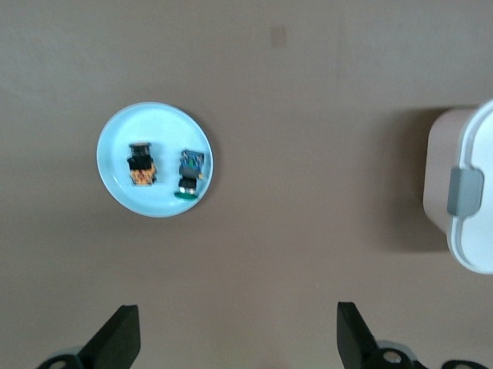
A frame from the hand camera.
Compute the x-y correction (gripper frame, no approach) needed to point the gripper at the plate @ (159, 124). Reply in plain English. It's 154 millimeters left and 125 millimeters up.
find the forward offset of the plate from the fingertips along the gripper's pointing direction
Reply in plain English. 386 millimeters along the approach axis.
